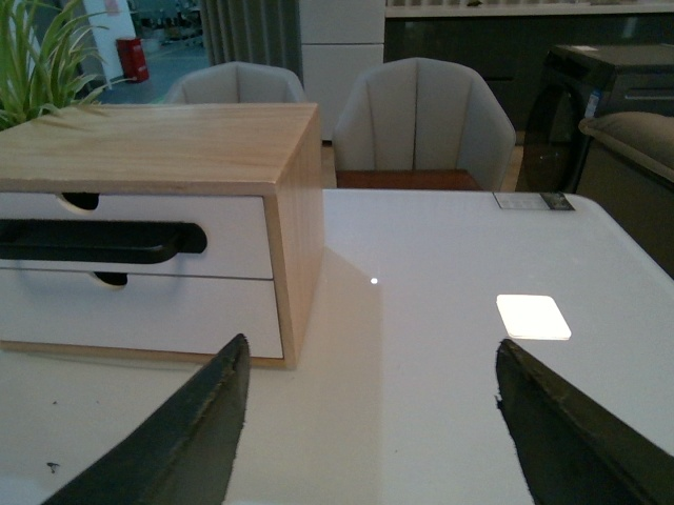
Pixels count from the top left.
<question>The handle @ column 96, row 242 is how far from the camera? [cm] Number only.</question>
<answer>35.4</answer>
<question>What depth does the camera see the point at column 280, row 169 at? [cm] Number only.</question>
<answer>34.9</answer>
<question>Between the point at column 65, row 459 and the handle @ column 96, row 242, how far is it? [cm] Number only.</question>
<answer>20.1</answer>
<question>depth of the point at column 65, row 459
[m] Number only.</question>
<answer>0.376</answer>
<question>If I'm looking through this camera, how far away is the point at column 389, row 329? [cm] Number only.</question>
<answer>52.0</answer>
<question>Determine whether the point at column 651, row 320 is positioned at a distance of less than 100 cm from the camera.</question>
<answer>Yes</answer>
